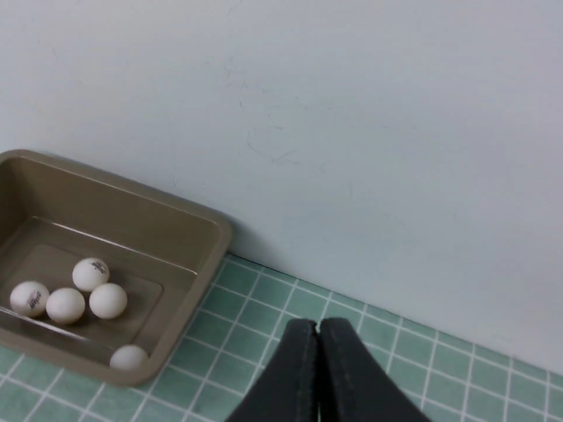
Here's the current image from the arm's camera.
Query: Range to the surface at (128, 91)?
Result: about 564 mm
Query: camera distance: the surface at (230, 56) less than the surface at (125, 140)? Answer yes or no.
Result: yes
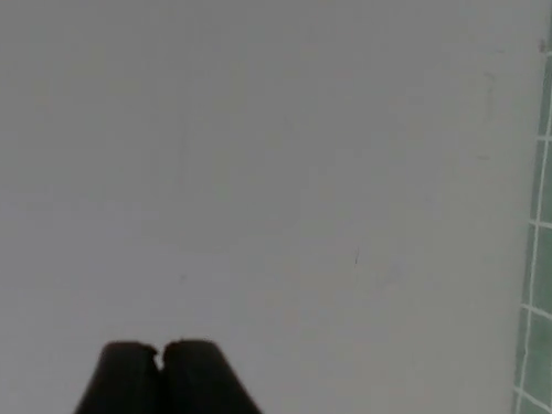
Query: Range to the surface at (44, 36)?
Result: about 551 mm
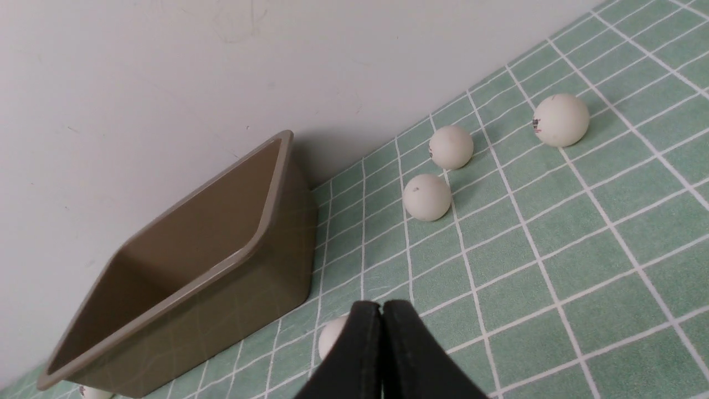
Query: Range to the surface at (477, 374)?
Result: about 296 mm
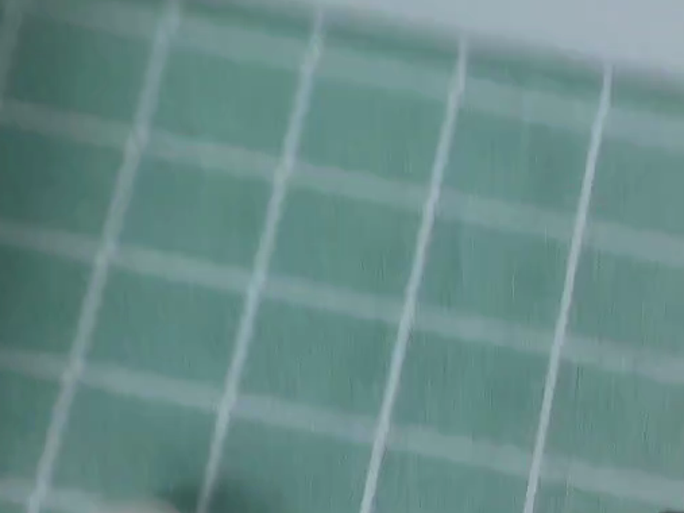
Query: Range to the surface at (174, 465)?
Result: about 342 mm
